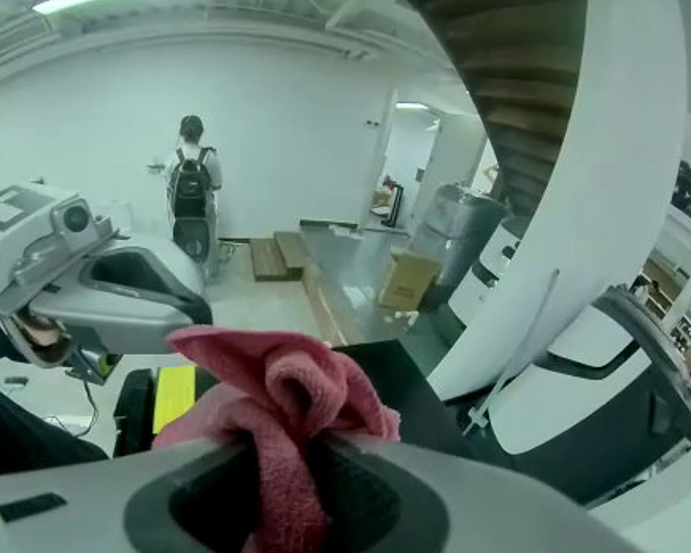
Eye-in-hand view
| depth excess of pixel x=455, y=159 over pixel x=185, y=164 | 5.5ft |
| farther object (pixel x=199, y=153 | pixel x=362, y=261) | pixel x=362, y=261 |
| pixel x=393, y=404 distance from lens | 0.9ft |
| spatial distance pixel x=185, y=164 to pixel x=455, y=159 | 10.7ft |
